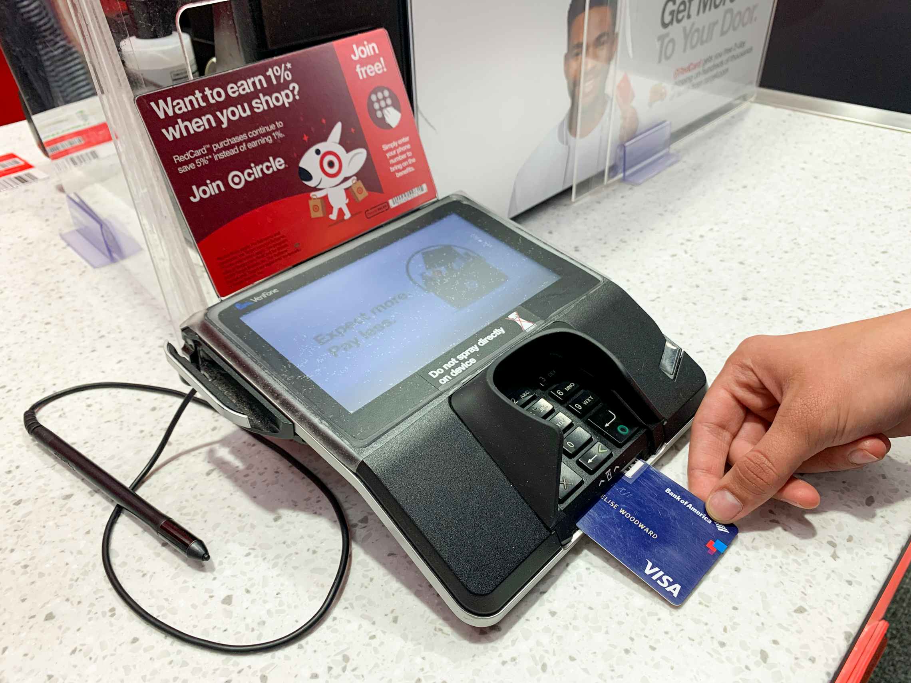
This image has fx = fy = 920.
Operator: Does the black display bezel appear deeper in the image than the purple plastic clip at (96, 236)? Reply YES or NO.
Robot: NO
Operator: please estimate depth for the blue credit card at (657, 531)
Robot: 40 centimeters
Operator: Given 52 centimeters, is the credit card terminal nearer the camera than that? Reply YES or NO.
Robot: YES
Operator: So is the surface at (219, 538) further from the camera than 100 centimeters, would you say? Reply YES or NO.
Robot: NO
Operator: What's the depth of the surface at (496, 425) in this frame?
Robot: 39 centimeters
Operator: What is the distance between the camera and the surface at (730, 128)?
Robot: 77 centimeters
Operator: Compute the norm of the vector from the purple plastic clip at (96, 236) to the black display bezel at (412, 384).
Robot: 32 centimeters
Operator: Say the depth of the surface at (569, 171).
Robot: 66 centimeters
